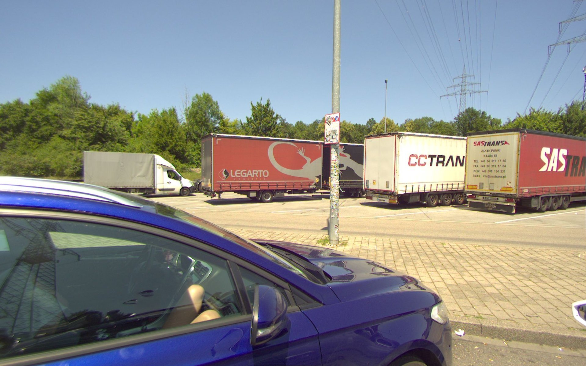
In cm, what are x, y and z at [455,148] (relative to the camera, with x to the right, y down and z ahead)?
(982, -217, 1840)

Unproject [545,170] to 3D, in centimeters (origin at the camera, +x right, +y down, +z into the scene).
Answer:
(1318, -77, 1581)

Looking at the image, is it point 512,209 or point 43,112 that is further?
point 43,112

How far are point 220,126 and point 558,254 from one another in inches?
1588

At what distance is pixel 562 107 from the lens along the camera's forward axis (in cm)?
3612

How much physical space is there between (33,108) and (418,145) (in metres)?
49.2

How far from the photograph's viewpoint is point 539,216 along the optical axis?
1346 centimetres

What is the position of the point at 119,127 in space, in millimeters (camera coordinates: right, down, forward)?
(-23376, -7384, 39986)

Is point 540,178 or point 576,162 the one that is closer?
point 540,178

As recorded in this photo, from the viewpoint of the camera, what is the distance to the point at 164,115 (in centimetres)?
3793

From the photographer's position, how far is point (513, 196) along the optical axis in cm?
1531

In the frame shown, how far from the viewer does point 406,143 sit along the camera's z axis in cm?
1616

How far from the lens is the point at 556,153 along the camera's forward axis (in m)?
16.4

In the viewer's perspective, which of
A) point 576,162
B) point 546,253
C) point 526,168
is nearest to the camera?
point 546,253

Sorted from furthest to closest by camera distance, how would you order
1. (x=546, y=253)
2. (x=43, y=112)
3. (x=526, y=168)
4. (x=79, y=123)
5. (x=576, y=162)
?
(x=43, y=112) > (x=79, y=123) > (x=576, y=162) > (x=526, y=168) > (x=546, y=253)

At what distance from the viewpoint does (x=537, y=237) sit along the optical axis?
820cm

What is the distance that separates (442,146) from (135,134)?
41.1m

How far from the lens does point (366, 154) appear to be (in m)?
17.6

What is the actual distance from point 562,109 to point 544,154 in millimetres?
30257

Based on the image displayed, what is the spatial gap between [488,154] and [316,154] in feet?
33.3

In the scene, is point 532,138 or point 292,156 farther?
point 292,156

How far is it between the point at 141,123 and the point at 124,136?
6.27 meters

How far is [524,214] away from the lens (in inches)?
556
